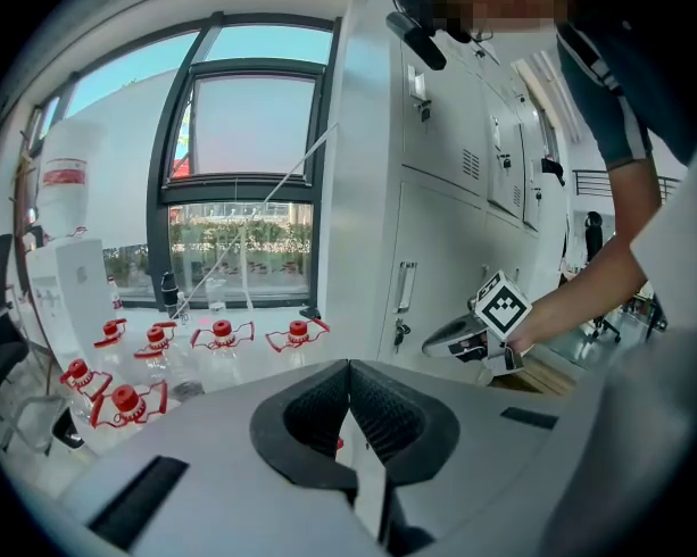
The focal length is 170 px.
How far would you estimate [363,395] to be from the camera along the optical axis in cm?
9.0

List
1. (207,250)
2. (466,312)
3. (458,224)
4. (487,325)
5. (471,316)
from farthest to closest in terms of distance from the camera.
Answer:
(207,250) → (466,312) → (458,224) → (471,316) → (487,325)

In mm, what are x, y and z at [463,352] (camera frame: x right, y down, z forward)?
(189, 123, 241)

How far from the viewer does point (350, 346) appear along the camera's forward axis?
444 mm

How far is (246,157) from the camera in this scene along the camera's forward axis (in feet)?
2.590

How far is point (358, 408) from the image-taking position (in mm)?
93

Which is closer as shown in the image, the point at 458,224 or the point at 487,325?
the point at 487,325

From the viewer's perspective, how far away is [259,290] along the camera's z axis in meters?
1.021

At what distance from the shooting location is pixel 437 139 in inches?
11.04

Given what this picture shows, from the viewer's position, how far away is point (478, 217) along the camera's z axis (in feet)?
1.233

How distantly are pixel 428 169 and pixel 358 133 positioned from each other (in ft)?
0.770

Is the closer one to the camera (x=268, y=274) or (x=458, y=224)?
(x=458, y=224)

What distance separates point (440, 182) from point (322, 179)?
0.745 meters

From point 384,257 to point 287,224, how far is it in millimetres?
837

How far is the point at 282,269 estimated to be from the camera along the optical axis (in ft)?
3.400

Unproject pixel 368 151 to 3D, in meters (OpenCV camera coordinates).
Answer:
(0.047, -0.285, 0.333)

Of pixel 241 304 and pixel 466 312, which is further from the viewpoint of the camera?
pixel 241 304

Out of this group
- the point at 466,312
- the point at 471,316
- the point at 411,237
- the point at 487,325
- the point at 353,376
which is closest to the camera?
the point at 353,376

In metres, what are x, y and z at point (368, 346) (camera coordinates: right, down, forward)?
(0.044, 0.146, 0.356)

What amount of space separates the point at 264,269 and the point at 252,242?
0.592 feet

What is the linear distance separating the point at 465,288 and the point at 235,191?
1.120 m

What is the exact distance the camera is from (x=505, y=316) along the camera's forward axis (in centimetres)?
19.0

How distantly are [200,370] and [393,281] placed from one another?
64.9 centimetres
